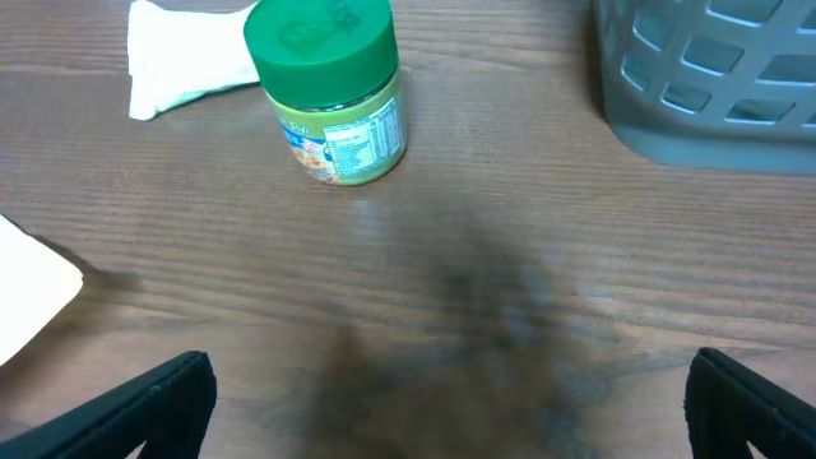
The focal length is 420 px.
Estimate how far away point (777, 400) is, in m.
0.07
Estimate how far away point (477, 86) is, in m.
0.27
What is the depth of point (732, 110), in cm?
18.2
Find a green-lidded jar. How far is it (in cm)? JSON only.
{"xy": [321, 42], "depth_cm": 17.5}
